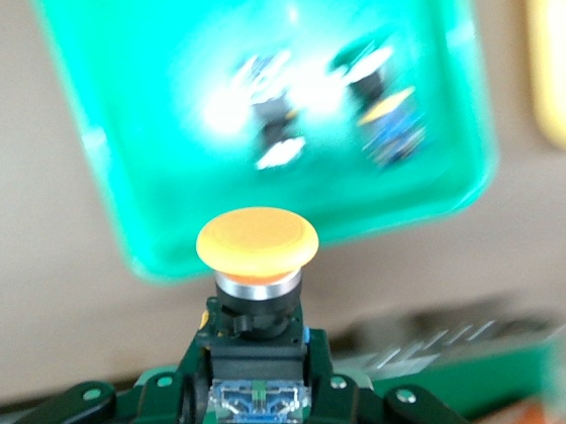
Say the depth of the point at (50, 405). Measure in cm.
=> 10.5
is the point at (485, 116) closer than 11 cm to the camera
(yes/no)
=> No
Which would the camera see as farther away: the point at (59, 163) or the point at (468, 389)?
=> point at (59, 163)
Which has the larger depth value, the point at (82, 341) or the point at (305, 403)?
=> point at (82, 341)
